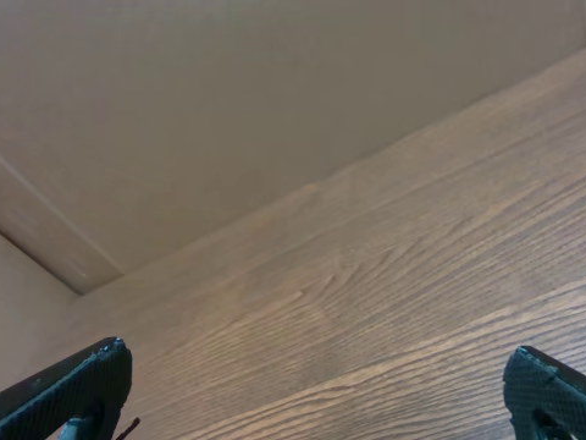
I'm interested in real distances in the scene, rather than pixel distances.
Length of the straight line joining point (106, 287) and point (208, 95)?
393 mm
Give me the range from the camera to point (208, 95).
549 mm
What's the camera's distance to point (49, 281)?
716 mm
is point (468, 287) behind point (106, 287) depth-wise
No
